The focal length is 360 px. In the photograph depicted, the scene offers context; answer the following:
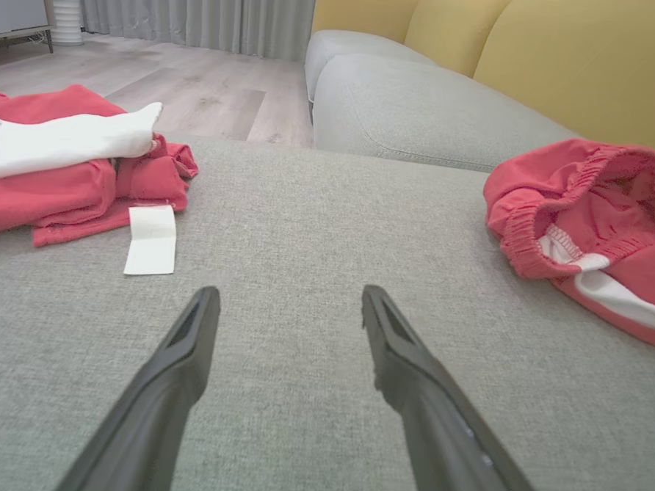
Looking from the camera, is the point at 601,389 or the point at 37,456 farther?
the point at 601,389

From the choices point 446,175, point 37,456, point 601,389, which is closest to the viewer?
point 37,456

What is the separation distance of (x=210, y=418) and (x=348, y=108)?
2.572 ft

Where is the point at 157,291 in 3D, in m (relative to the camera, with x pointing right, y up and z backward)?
(-0.087, -0.024, -0.175)

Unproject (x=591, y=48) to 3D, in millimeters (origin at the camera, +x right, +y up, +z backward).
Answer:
(652, 487, -959)

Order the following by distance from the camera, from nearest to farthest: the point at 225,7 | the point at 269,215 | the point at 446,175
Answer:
the point at 269,215 → the point at 446,175 → the point at 225,7

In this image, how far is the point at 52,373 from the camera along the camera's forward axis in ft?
0.433

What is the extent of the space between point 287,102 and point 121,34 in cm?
222.4

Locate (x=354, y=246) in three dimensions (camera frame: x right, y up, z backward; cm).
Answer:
(1.7, -0.1, -23.7)

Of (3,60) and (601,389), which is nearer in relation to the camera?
(601,389)

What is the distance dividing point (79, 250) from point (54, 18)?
2.986m

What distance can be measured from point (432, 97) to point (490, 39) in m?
0.890

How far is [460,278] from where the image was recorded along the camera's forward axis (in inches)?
8.99

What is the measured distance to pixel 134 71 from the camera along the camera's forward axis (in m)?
2.134

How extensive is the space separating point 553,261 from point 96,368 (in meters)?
0.246

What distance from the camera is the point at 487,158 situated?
2.039ft

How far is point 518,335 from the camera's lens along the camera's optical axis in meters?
0.199

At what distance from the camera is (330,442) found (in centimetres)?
13.6

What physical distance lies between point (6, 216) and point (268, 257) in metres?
0.146

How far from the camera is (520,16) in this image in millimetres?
1300

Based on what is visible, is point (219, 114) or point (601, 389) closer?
point (601, 389)

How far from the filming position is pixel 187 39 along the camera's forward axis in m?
3.206

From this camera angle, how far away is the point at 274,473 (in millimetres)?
123
